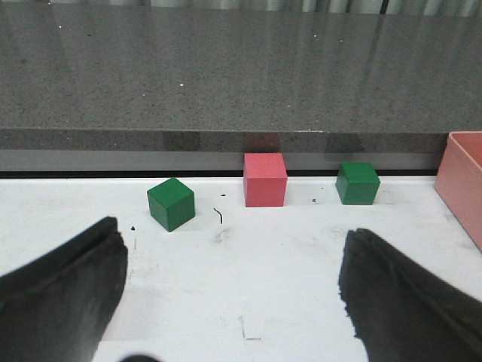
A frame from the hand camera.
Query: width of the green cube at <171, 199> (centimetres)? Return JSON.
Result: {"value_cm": 7.0}
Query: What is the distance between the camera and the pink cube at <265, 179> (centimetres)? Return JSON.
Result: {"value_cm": 53.8}
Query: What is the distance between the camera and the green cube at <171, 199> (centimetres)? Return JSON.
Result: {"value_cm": 51.1}
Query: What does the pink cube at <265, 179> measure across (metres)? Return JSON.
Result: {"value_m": 0.064}
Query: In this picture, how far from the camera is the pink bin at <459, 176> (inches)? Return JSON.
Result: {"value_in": 21.6}
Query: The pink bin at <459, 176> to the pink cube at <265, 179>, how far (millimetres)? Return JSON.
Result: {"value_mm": 287}
